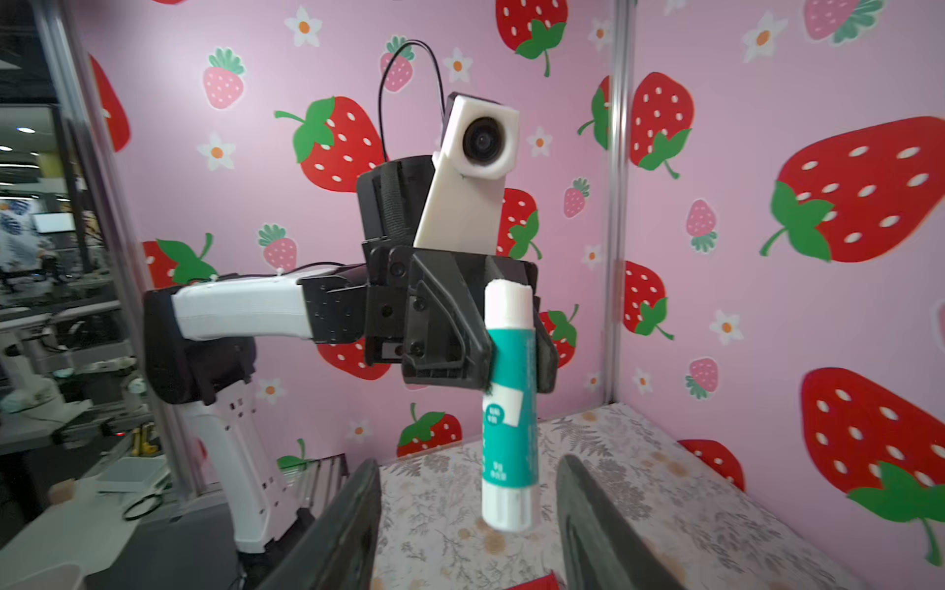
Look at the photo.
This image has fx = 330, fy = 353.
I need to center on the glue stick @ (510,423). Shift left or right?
right
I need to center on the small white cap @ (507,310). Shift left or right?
right
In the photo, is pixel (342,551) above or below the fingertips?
below
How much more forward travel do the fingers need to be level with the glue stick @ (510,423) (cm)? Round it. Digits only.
3
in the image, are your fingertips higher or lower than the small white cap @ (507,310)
lower
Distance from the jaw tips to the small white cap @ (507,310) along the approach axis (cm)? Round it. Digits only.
6
